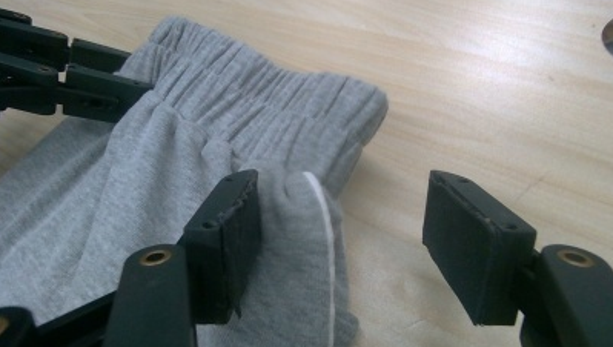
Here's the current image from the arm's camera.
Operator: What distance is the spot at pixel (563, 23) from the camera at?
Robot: It's 0.174 m away.
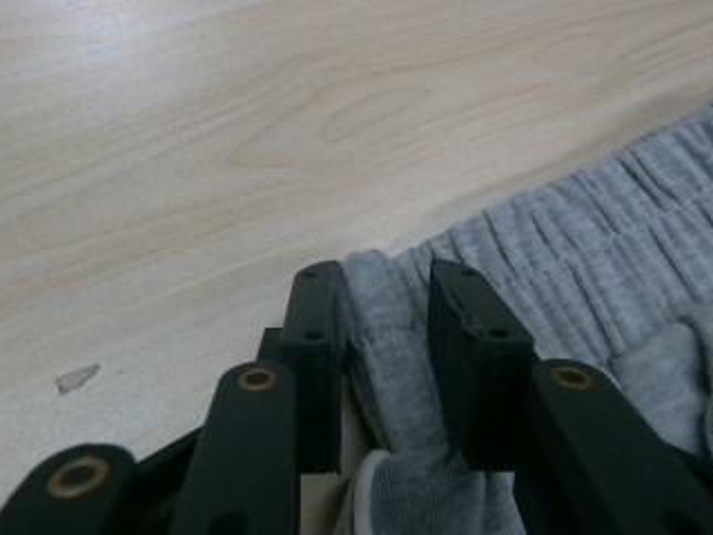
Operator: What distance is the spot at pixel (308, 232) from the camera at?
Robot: It's 0.124 m away.
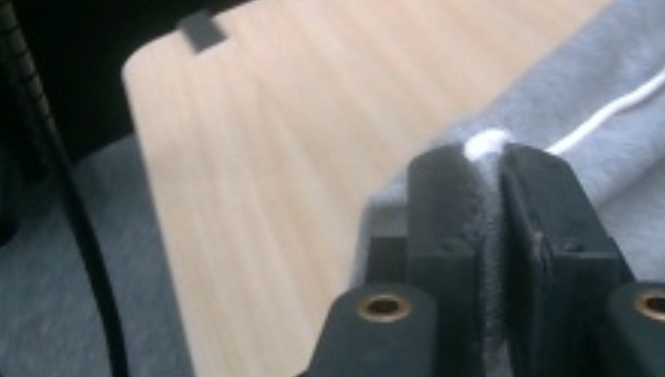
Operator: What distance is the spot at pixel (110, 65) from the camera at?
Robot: It's 1.004 m away.
